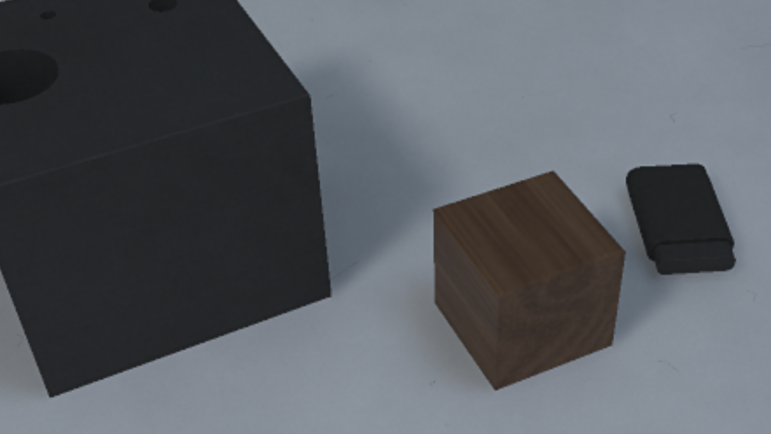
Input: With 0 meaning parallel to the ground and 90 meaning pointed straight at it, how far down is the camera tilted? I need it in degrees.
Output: 41
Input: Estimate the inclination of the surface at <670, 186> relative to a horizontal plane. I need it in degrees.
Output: 0
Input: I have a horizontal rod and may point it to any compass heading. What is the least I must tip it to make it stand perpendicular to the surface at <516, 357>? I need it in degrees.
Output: 0
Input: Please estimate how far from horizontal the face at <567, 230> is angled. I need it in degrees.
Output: 0
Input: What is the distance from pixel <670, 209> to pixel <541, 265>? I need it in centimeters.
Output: 8.3
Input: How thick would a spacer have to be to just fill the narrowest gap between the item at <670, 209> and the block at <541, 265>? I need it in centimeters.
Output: 2.9
